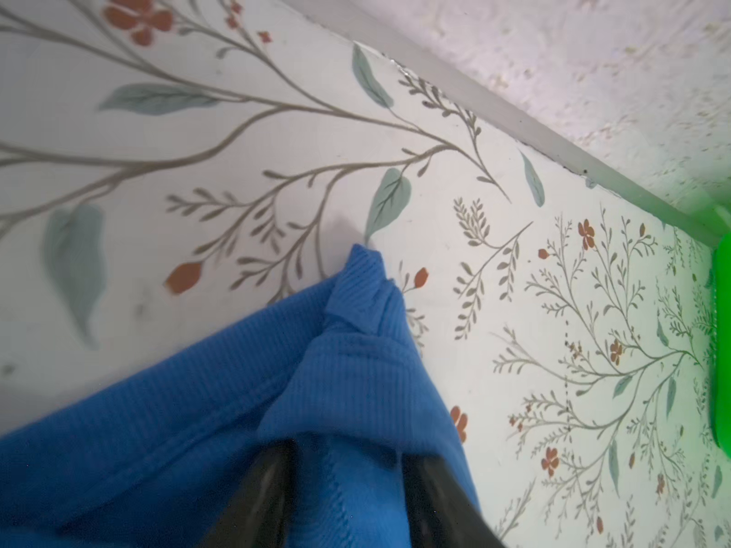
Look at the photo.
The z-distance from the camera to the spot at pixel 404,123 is 130 millimeters.
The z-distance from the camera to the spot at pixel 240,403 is 89 millimeters.
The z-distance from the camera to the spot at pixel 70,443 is 70 millimeters.
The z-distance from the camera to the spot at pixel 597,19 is 153 millimeters.
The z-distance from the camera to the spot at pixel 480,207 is 151 millimeters.
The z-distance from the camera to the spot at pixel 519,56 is 172 millimeters.
